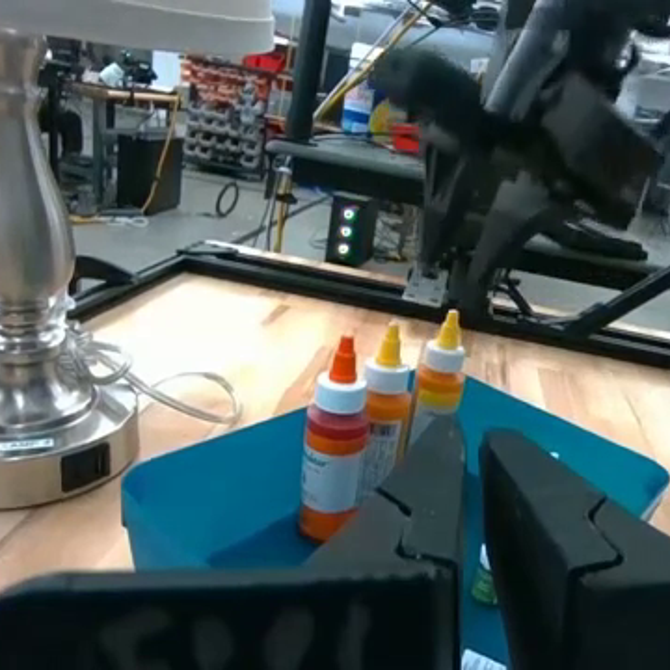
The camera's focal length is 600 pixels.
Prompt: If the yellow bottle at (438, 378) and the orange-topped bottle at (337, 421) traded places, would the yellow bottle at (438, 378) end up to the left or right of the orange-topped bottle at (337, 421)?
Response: Left.

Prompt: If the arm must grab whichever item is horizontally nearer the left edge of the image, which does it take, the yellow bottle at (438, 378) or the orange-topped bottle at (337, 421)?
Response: The orange-topped bottle.

